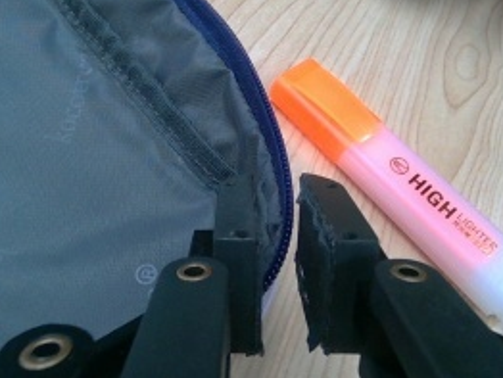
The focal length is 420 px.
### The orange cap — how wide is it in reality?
2.3 cm

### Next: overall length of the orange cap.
3.9 cm

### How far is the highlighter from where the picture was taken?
13.9 cm

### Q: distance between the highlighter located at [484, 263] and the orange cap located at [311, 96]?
8.4 cm

